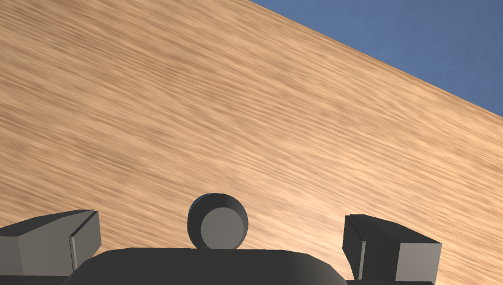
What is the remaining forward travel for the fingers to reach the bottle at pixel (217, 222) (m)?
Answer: 0.081 metres forward.
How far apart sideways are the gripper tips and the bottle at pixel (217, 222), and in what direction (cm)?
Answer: Something like 1.0 centimetres to the left.
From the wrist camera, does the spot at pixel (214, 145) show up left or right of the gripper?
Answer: Confirmed: left.
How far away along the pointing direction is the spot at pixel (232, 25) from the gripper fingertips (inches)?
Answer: Something like 11.1 inches.
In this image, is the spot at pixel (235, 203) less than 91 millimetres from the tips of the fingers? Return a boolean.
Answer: False
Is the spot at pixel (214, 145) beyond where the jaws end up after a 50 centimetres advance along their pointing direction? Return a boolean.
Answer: False
